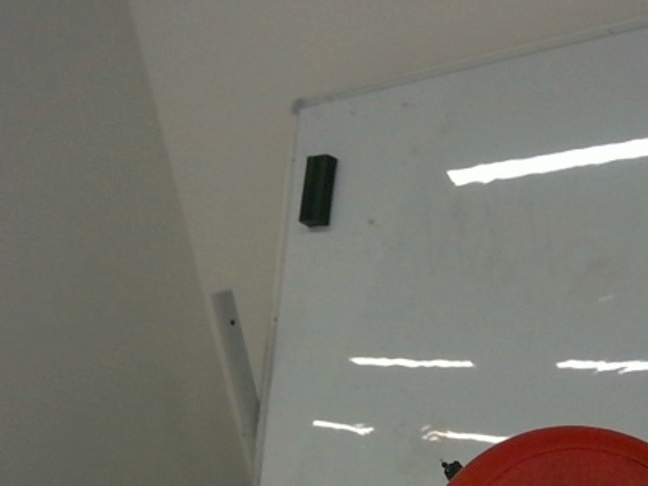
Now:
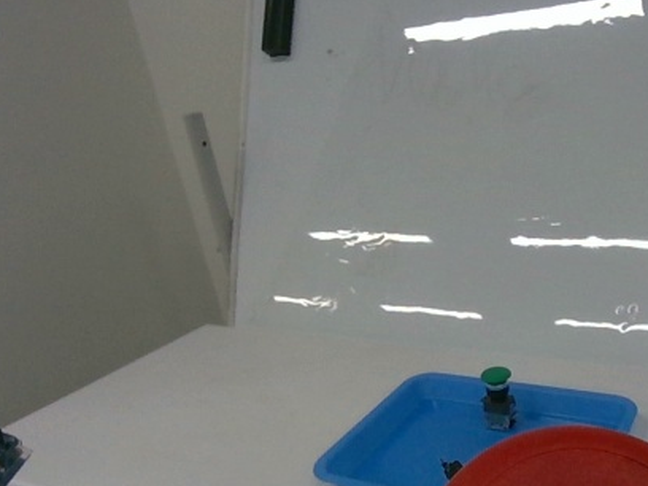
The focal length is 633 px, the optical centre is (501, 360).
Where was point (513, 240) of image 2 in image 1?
hidden
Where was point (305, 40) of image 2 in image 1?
[345, 210]
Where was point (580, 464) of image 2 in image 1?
on the gripper
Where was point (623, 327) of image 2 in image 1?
out of view
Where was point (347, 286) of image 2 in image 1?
[384, 484]
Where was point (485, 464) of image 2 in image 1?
on the gripper
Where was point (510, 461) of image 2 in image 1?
on the gripper
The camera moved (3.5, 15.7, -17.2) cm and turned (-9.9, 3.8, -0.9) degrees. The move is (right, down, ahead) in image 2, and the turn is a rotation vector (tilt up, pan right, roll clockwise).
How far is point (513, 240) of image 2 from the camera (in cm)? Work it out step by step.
Same point in image 1: hidden, so can't triangulate
Depth ~ 103.8 cm
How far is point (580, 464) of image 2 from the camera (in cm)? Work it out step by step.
Same point in image 1: it moves with the camera, so can't triangulate
Depth ~ 7.5 cm
